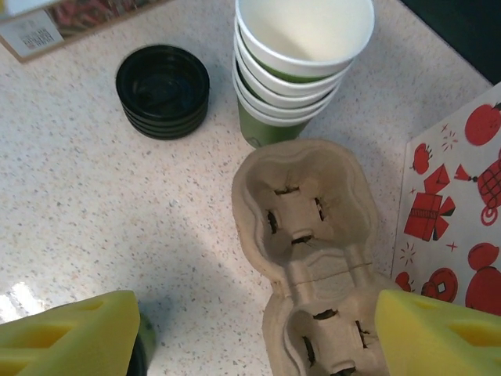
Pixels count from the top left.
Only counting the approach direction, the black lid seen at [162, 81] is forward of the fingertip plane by 26.7 cm.
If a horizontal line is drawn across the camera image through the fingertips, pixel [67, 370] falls below it.
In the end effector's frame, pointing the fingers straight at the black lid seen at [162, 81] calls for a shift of 9.6 cm to the left and 3.4 cm up.
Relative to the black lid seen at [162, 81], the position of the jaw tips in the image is lower.
